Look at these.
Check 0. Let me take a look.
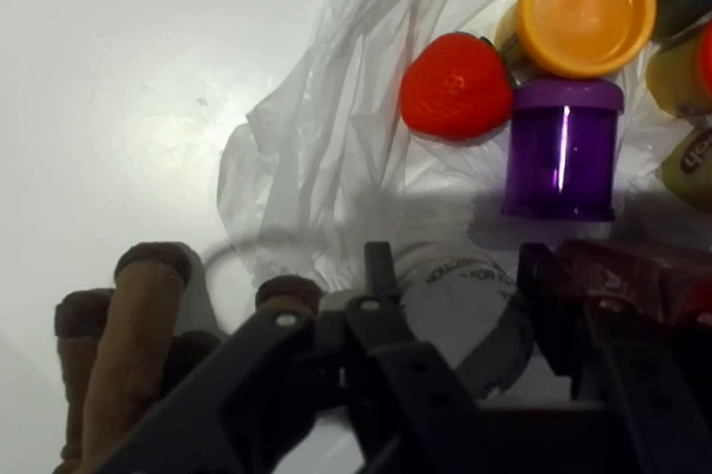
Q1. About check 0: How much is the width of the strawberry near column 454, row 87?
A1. 0.045 meters

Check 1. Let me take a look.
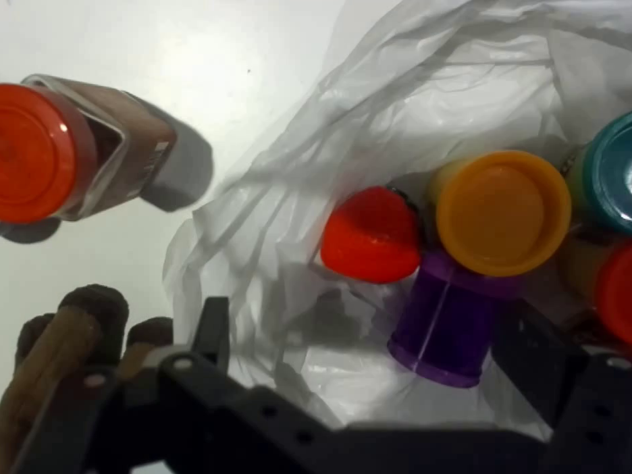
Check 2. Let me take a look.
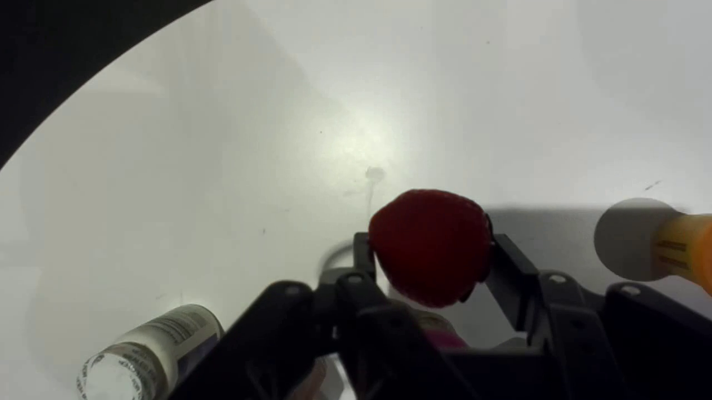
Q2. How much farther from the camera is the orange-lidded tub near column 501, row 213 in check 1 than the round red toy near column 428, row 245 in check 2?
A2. 0.057 meters

